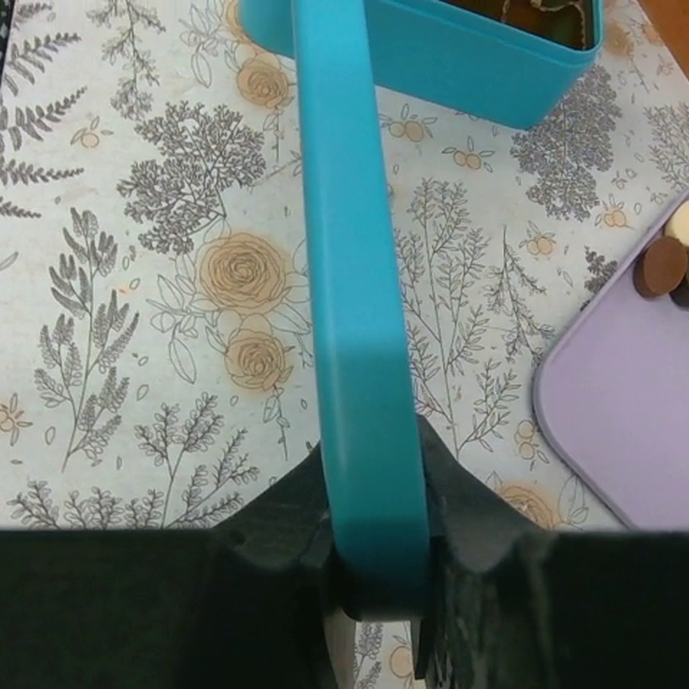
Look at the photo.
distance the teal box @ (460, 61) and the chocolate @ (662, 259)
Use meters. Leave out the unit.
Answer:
0.152
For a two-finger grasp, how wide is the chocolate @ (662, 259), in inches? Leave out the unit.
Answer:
1.0
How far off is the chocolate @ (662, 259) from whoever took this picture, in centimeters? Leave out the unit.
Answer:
34.1
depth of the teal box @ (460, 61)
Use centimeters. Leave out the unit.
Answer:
31.3
